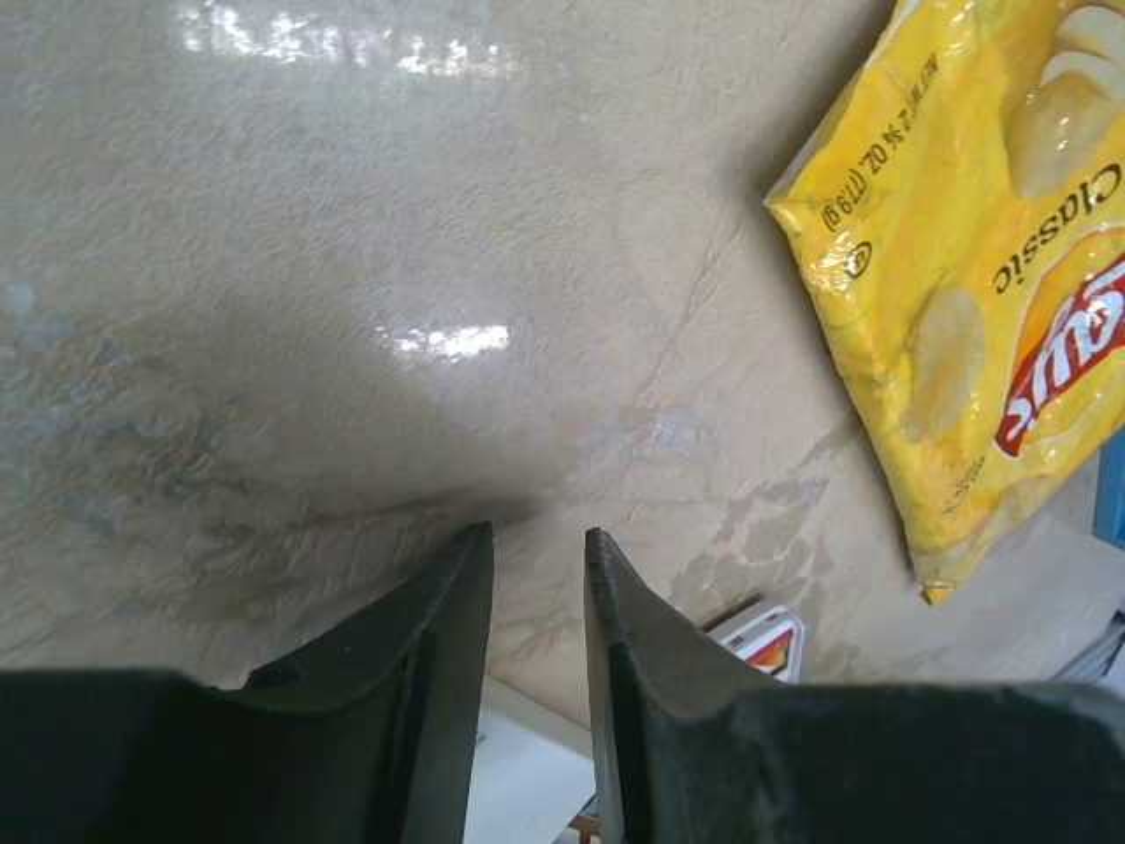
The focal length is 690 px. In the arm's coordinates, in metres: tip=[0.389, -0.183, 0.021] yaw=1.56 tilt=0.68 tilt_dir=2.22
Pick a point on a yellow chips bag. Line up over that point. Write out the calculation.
Yellow chips bag: at (951, 203)
Where the gripper would land: (515, 520)
Offset right in the picture ≈ 0.130 m
Offset up in the picture ≈ 0.062 m
Picture right, in the arm's axes = (cos(yaw), sin(yaw)) = (cos(1.56), sin(1.56)) = (0.011, 1.000)
Picture up, in the arm's axes = (-sin(yaw), cos(yaw)) = (-1.000, 0.011)
Move = offset right × picture right + offset up × picture up = 0.130 × (0.011, 1.000) + 0.062 × (-1.000, 0.011) = (-0.061, 0.131) m
Target = tip + move = (0.389, -0.183) + (-0.061, 0.131) = (0.328, -0.052) m
Length of the move = √((-0.061)² + 0.131²) = 0.145 m
Lined up before the move (within 0.02 m)? 0.145 ≥ 0.02, so no
